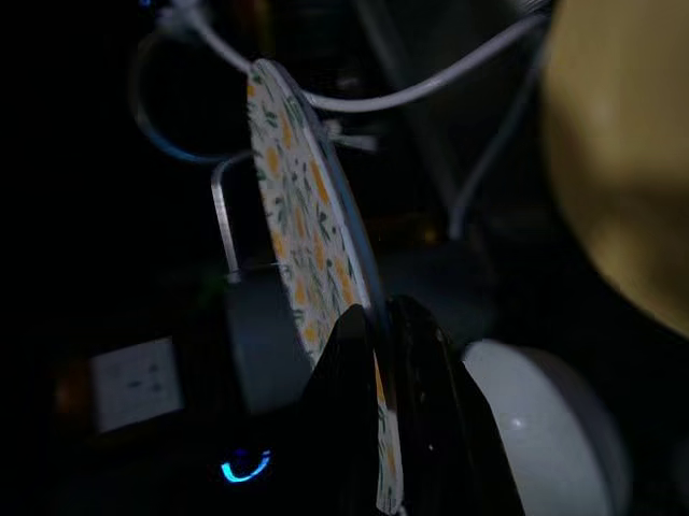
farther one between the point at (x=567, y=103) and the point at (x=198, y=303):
the point at (x=198, y=303)
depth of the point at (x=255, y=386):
14.3 in
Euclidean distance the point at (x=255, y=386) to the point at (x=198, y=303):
7.5 in
